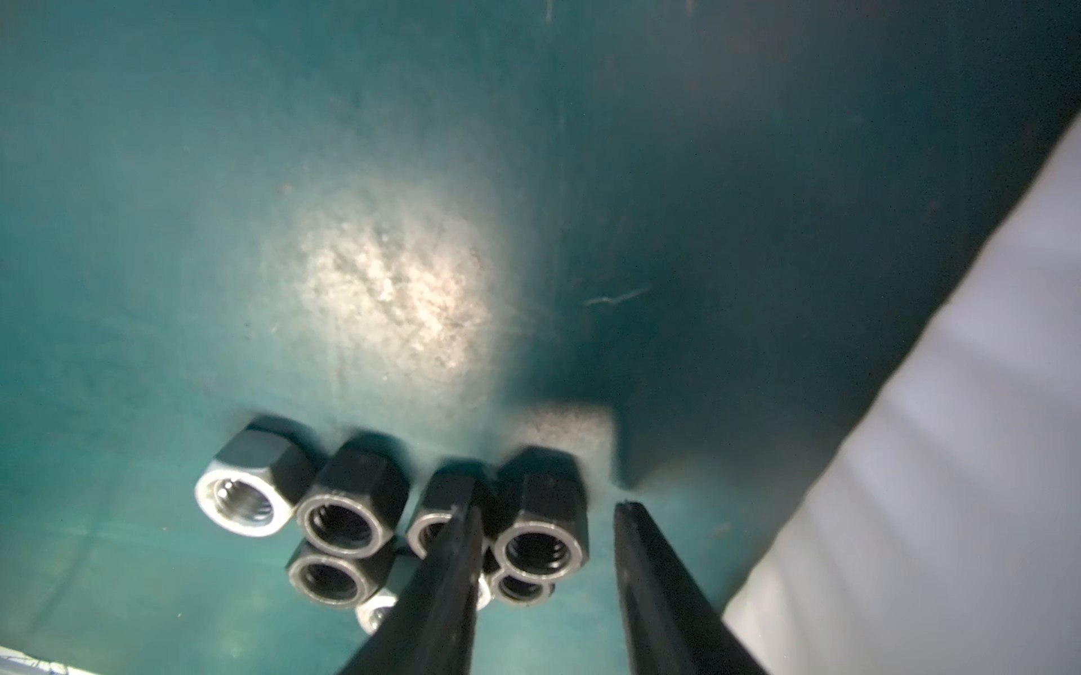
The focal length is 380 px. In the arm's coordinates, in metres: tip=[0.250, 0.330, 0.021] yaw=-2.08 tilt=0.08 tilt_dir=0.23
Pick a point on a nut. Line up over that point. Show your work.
Nut: pixel (538, 546)
Spot straight below the gripper: (540, 534)
Gap right in the picture: about -0.001 m
Gap up in the picture: about -0.005 m
Picture right, in the arm's axes = (cos(yaw), sin(yaw)) = (cos(-2.08), sin(-2.08)) = (-0.487, -0.873)
Picture up, in the arm's axes = (-sin(yaw), cos(yaw)) = (0.873, -0.487)
Move = gap right * picture right + gap up * picture up = -0.001 * (-0.487, -0.873) + (-0.005) * (0.873, -0.487) = (-0.004, 0.003) m
New position = tip + move = (0.250, 0.330) + (-0.004, 0.003) = (0.246, 0.333) m
Length of the move = sqrt((-0.004)^2 + 0.003^2) = 0.005 m
Lined up already (within 0.02 m)? 0.005 < 0.02, so yes
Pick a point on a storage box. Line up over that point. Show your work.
Storage box: pixel (937, 467)
Spot straight below the gripper: (540, 534)
Gap right in the picture: about 0.085 m
Gap up in the picture: about 0.026 m
Picture right, in the arm's axes = (cos(yaw), sin(yaw)) = (cos(-2.08), sin(-2.08)) = (-0.487, -0.873)
Picture up, in the arm's axes = (-sin(yaw), cos(yaw)) = (0.873, -0.487)
Move = gap right * picture right + gap up * picture up = 0.085 * (-0.487, -0.873) + 0.026 * (0.873, -0.487) = (-0.019, -0.087) m
New position = tip + move = (0.250, 0.330) + (-0.019, -0.087) = (0.231, 0.243) m
Length of the move = sqrt((-0.019)^2 + (-0.087)^2) = 0.089 m
Lined up already (within 0.02 m)? 0.089 >= 0.02, so no
